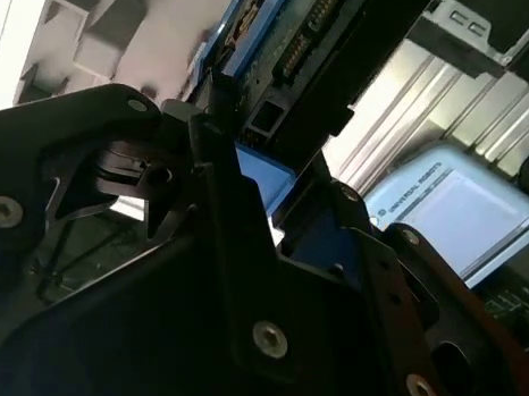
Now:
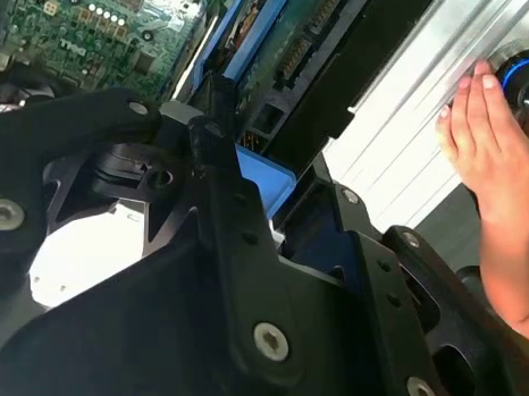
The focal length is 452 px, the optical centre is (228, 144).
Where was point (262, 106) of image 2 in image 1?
moved
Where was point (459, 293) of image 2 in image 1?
on the gripper
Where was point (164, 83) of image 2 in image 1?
out of view
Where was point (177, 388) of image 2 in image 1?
on the gripper
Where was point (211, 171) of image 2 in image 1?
on the gripper
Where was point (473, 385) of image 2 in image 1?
on the gripper
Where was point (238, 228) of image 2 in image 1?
on the gripper
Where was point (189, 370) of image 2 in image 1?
on the gripper
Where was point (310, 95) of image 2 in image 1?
moved
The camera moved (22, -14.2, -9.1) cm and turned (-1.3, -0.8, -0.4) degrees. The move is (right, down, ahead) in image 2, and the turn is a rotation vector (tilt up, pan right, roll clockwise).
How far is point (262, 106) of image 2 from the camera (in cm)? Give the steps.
Match in image 1: it moved, so can't triangulate
Depth ≈ 12.8 cm
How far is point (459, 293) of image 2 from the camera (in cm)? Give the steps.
Match in image 1: it moves with the camera, so can't triangulate
Depth ≈ 10.7 cm
